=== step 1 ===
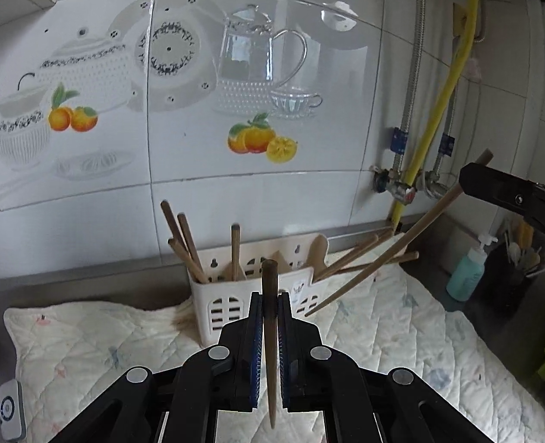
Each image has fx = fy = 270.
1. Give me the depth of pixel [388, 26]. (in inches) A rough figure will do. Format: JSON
{"estimate_in": 12}
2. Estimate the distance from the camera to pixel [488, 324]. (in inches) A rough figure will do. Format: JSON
{"estimate_in": 16}
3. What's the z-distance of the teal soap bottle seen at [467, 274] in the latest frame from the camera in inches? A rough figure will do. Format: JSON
{"estimate_in": 18}
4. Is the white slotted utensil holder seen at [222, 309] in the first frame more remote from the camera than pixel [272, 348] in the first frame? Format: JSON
{"estimate": true}
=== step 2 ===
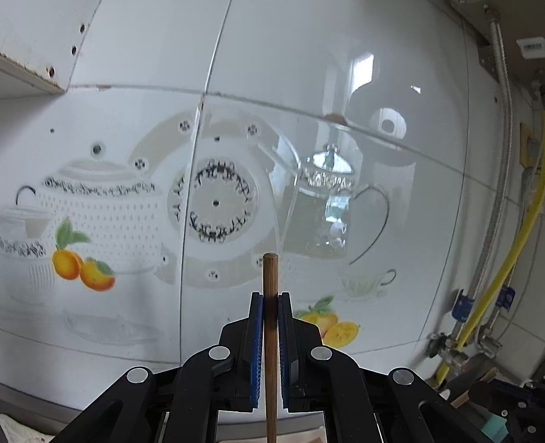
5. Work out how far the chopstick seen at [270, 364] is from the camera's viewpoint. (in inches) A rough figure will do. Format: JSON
{"estimate_in": 5}
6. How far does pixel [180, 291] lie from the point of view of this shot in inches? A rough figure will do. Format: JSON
{"estimate_in": 8}
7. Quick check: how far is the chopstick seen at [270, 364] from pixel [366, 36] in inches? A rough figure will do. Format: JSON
{"estimate_in": 12}
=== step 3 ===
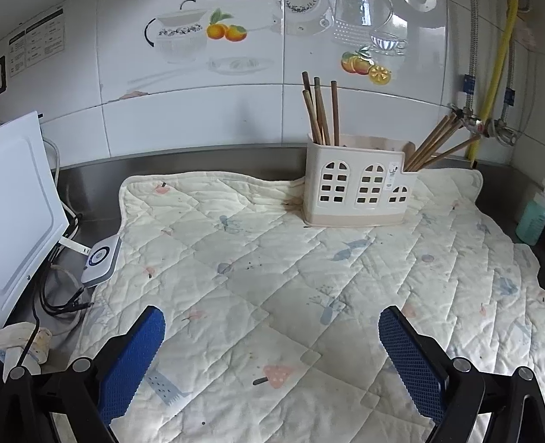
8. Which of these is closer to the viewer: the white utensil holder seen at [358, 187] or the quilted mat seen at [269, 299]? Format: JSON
{"estimate": "quilted mat"}
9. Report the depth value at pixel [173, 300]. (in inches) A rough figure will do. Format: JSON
{"estimate_in": 12}
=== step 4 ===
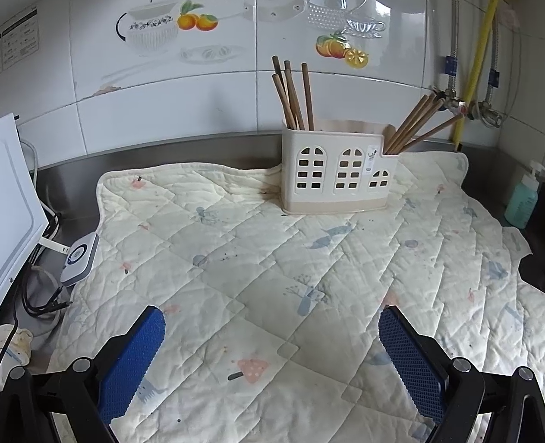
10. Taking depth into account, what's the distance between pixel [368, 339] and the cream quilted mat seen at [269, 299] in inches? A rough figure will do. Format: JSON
{"estimate_in": 5}
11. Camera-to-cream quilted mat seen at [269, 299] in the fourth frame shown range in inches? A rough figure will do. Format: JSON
{"estimate_in": 11}
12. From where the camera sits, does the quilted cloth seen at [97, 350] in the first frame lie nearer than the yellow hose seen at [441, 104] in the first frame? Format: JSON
{"estimate": true}
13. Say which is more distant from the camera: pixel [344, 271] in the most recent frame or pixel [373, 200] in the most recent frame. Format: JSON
{"estimate": "pixel [373, 200] in the most recent frame"}
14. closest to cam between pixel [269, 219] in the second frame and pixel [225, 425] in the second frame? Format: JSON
{"estimate": "pixel [269, 219] in the second frame"}
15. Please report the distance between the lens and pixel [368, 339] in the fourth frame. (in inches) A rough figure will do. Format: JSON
{"estimate_in": 9}
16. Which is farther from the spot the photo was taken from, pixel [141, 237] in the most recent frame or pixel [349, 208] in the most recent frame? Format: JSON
{"estimate": "pixel [349, 208] in the most recent frame"}
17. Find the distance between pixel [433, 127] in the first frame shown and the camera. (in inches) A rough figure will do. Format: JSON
{"estimate_in": 16}
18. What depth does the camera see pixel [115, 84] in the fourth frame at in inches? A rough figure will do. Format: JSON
{"estimate_in": 14}
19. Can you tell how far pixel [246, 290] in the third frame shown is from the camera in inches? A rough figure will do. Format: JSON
{"estimate_in": 12}
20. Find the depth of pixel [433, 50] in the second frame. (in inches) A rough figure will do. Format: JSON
{"estimate_in": 10}
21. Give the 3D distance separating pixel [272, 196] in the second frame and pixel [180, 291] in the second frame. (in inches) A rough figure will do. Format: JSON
{"estimate_in": 4}
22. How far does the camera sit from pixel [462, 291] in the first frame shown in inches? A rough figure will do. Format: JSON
{"estimate_in": 18}
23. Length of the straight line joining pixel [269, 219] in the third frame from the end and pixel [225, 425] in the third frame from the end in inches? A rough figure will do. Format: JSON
{"estimate_in": 10}
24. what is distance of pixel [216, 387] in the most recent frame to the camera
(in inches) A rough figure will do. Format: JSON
{"estimate_in": 8}
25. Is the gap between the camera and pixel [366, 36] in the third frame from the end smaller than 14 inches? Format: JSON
{"estimate": true}
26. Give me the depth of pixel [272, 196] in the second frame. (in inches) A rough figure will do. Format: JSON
{"estimate_in": 9}
